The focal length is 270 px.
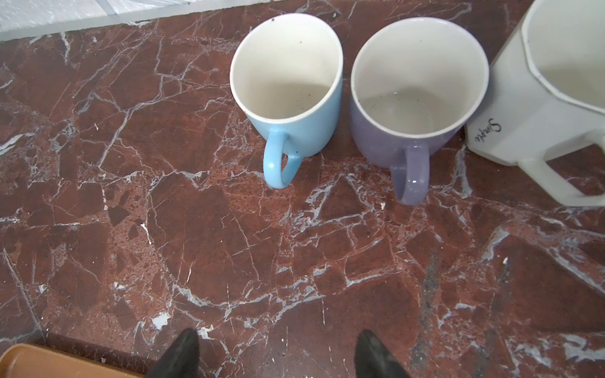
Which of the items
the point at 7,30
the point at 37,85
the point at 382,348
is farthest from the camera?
the point at 7,30

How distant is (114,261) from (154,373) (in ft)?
0.936

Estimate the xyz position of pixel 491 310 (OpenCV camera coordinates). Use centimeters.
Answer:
(15.1, 9.2, 23.4)

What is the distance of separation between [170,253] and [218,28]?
0.898 feet

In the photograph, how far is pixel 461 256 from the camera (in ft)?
0.805

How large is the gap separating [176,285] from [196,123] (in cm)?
17.6

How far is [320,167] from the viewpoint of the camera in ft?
0.918

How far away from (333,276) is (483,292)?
12.1cm

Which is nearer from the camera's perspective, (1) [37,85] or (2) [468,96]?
(2) [468,96]

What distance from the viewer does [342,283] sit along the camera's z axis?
0.252 m

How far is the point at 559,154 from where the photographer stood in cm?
20.9

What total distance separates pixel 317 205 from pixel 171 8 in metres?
0.352

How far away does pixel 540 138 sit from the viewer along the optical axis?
0.186 m

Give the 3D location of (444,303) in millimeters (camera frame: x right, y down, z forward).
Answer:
(117, 90, 239)

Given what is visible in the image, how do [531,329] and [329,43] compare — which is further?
[531,329]

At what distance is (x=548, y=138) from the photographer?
0.183 m

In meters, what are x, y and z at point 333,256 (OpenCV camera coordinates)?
(0.028, 0.061, 0.258)

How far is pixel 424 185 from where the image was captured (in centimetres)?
19.4

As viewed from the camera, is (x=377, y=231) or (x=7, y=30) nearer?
(x=377, y=231)

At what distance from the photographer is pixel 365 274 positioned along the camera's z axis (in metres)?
0.251

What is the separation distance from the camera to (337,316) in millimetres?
246

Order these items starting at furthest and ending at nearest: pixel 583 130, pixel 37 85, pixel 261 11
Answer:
pixel 37 85, pixel 261 11, pixel 583 130

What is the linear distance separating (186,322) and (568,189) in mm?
324
